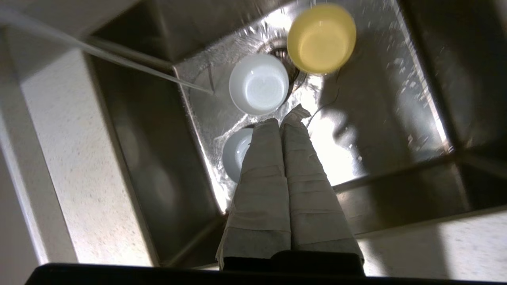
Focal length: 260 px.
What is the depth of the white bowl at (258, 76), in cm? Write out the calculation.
Actual size ≈ 12.0 cm
Opposite edges: (258, 54), (258, 115)
Size in the image = 115 - 54 = 61 px
Distance from the camera = focal length × actual size / size in the image = 260 × 12.0 / 61 = 51.1 cm
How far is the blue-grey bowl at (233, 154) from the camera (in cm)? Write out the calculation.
Actual size ≈ 10.5 cm
Opposite edges: (227, 174), (242, 128)
Size in the image = √((242 - 227)² + (174 - 128)²) = 48 px
Distance from the camera = focal length × actual size / size in the image = 260 × 10.5 / 48 = 56.9 cm
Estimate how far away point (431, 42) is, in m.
0.384
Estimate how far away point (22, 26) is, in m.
0.435
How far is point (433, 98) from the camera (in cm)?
42.9
